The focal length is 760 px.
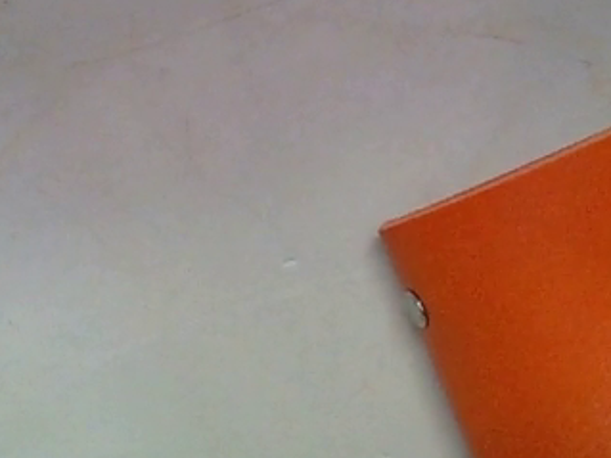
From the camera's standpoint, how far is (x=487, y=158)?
5.07 inches

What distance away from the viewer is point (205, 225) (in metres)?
0.13

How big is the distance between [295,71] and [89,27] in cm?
3.5

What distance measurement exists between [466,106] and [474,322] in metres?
0.04

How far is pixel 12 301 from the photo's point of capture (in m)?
0.12

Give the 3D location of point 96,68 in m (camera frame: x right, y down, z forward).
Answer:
(-0.035, -0.027, 0.125)

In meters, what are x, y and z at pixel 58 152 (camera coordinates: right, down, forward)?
(-0.041, -0.013, 0.124)

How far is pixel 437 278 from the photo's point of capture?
12.4 centimetres

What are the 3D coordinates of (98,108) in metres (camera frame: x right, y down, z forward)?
(-0.034, -0.020, 0.125)

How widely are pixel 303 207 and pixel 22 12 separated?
2.24 inches

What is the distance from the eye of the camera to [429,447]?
129 millimetres

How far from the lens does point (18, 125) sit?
0.407 feet

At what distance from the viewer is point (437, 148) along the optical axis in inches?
5.05

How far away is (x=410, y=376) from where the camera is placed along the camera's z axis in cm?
12.9

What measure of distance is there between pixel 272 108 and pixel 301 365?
43mm

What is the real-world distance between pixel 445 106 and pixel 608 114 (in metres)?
0.03

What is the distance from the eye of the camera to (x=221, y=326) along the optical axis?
0.13 metres

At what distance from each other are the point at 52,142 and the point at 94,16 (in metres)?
0.02
